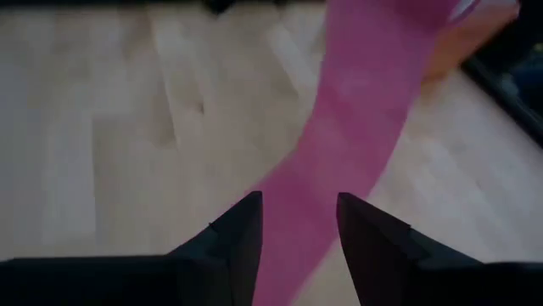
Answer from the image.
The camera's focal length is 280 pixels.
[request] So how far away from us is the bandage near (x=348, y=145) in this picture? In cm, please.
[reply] 35.6
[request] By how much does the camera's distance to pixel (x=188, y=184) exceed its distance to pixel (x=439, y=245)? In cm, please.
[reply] 22.7
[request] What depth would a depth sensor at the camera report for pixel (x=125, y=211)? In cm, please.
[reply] 26.4
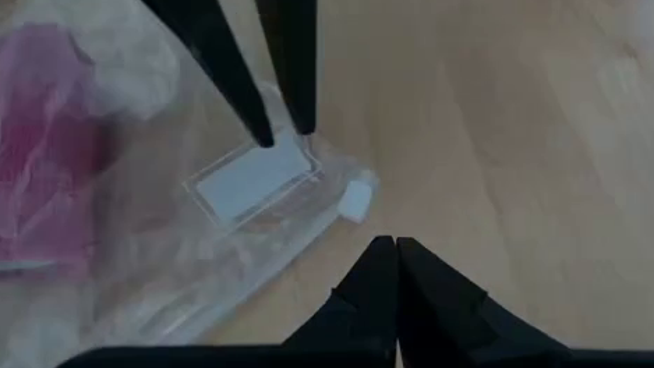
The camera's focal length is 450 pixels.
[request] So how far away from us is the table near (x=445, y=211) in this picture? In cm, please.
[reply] 18.4
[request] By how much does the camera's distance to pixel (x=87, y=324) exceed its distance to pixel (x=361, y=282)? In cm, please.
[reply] 10.5
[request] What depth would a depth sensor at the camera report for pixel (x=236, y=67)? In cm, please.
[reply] 13.2
